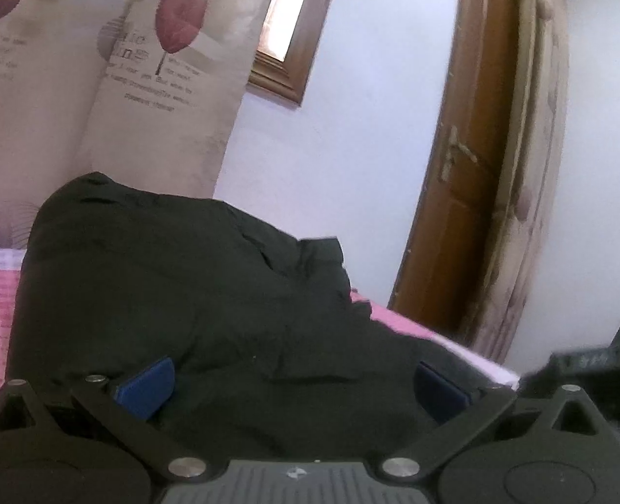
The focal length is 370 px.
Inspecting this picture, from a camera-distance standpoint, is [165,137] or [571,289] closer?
[165,137]

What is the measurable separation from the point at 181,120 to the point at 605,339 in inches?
64.62

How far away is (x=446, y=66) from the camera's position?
929 mm

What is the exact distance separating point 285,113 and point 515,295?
1.085m

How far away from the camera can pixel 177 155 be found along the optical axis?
0.505 metres

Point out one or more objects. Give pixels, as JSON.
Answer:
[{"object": "heaped black jacket", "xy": [162, 301]}]

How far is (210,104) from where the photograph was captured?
1.691ft

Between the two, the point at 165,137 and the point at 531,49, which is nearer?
the point at 165,137

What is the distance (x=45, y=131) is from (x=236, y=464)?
504 millimetres

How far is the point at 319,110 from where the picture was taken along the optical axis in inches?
27.00

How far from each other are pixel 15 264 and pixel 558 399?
50.5 centimetres

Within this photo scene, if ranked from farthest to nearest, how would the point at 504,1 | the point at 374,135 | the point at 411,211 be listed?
the point at 504,1, the point at 411,211, the point at 374,135

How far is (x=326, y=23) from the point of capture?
2.070 ft

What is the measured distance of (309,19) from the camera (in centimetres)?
59.2

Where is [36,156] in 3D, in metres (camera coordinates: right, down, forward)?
(-0.362, -0.136, 0.376)

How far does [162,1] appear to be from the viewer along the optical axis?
37.3 cm

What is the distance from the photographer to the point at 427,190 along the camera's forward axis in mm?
975

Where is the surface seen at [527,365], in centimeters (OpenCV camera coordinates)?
(91.1, 45.2, 127.4)
